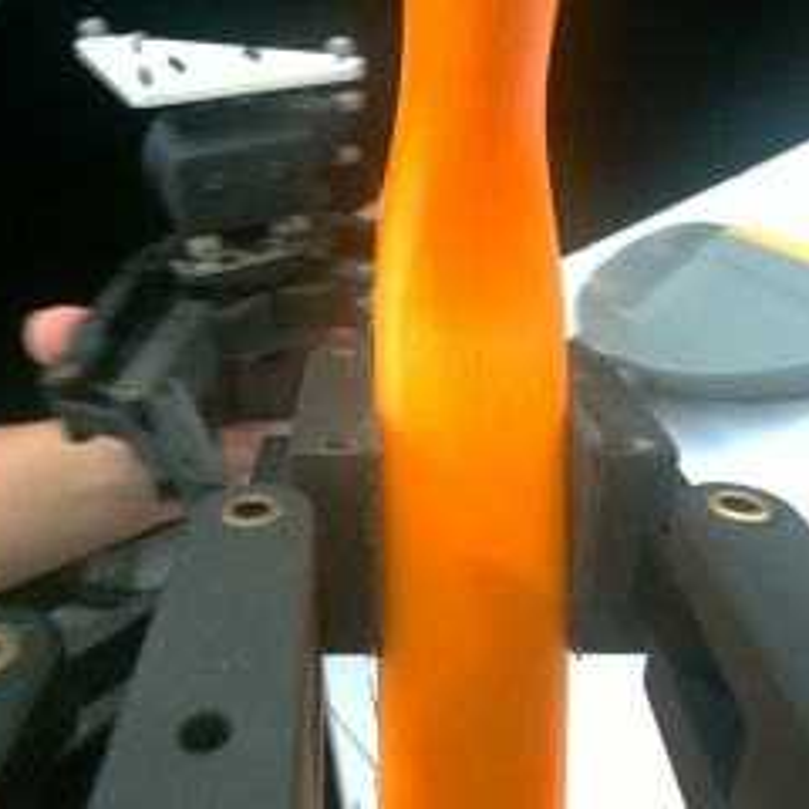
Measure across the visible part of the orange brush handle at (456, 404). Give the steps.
Real size ≈ 2.1 cm
Endpoints: (375, 404), (564, 404)
Size in the image = 564 − 375 = 189 px
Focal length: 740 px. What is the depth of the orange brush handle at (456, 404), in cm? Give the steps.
Distance from the camera = focal length × real size ÷ size in the image = 740 × 2.1 ÷ 189 = 8.2 cm
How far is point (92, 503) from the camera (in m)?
0.351
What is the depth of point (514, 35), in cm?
7.7
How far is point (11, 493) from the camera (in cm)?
34.9
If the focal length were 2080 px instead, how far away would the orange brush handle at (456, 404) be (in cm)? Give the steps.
Distance from the camera = focal length × real size ÷ size in the image = 2080 × 2.1 ÷ 189 = 23.1 cm
